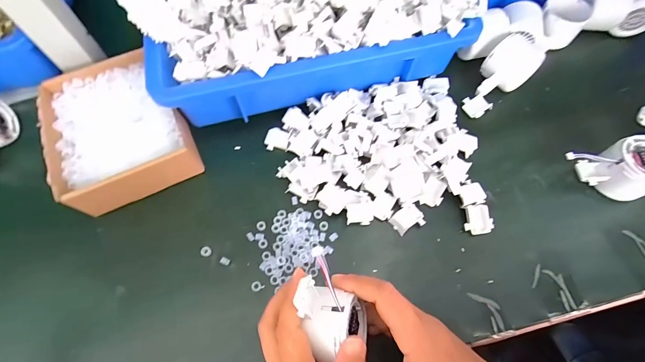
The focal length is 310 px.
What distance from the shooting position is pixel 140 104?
37.2cm

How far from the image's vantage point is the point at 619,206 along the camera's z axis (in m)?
0.345

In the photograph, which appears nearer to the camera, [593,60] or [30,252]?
[30,252]

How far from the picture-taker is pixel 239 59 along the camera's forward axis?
0.326m

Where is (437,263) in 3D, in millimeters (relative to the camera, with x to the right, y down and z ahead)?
(120, 86, 328)

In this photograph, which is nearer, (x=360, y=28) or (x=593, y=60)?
(x=360, y=28)

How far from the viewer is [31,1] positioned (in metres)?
0.316

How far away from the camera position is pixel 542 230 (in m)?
0.332

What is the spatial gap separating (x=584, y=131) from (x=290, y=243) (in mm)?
399

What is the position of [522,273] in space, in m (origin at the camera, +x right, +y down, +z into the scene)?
(0.203, 0.094, 0.320)

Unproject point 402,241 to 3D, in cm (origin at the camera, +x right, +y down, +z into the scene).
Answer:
(8.5, 6.5, 33.6)

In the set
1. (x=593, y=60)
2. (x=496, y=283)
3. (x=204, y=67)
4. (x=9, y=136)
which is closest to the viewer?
(x=496, y=283)

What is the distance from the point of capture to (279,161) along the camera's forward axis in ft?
1.226

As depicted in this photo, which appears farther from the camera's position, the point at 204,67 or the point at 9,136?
the point at 9,136

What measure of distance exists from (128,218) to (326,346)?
0.266 metres

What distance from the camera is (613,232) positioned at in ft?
1.115

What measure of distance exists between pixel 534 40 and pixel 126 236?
1.797 feet

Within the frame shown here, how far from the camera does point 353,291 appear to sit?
0.245 m

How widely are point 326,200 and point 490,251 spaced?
18.0 cm

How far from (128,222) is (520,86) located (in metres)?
0.508

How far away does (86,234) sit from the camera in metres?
0.348

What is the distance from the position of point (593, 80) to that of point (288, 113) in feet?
1.403

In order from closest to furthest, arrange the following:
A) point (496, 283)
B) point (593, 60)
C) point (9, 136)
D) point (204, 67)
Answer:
point (496, 283) < point (204, 67) < point (9, 136) < point (593, 60)
